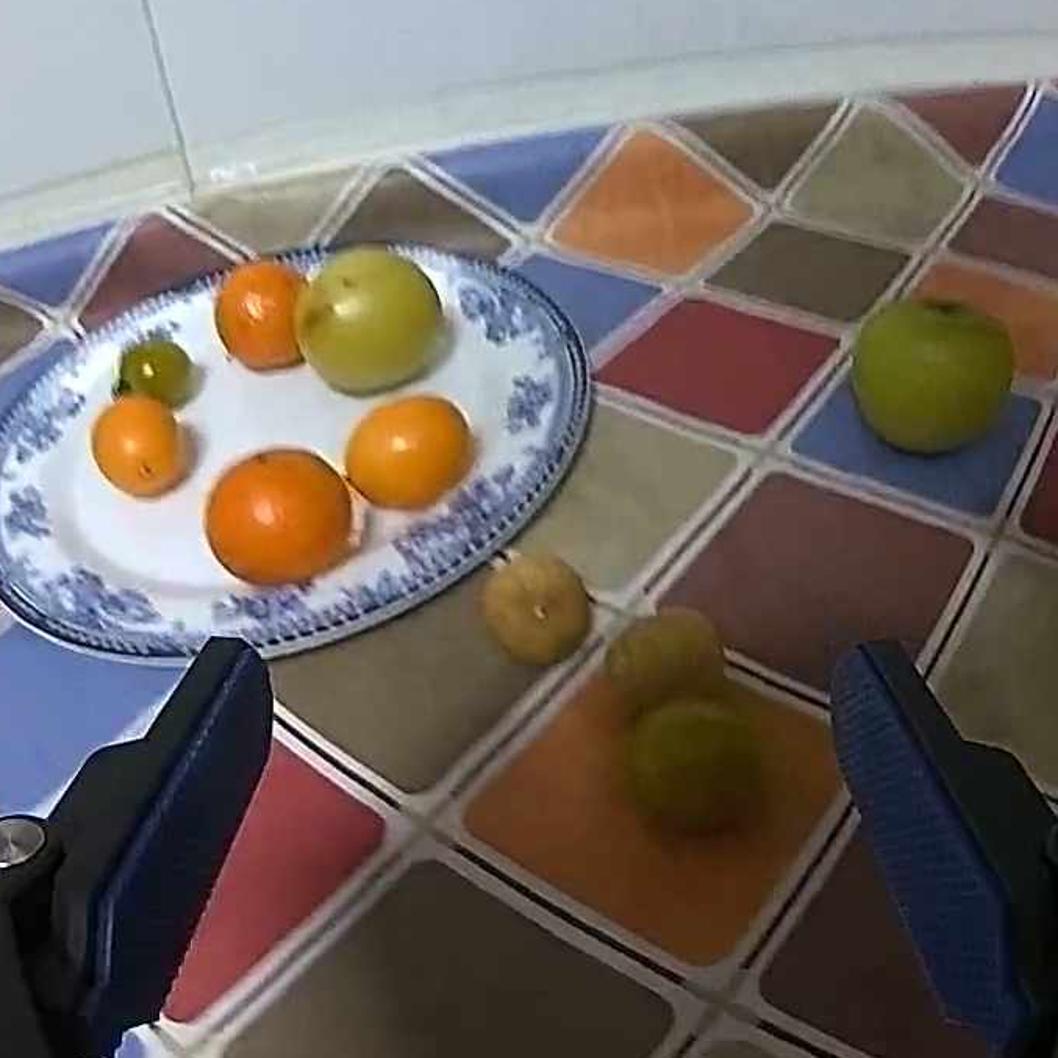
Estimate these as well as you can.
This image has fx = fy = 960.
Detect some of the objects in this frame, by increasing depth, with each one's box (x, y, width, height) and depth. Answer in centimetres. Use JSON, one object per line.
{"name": "green lime", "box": [628, 697, 136, 139], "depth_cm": 18.3}
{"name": "orange fruit", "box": [205, 449, 148, 139], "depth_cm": 24.2}
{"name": "green apple", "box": [850, 297, 164, 158], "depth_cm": 25.8}
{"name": "orange fruit", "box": [345, 395, 129, 114], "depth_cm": 27.0}
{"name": "orange fruit", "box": [91, 395, 97, 104], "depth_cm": 28.4}
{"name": "green apple", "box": [295, 245, 147, 149], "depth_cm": 30.6}
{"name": "green lime", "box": [116, 338, 79, 68], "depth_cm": 32.5}
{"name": "orange fruit", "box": [214, 261, 91, 109], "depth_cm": 33.1}

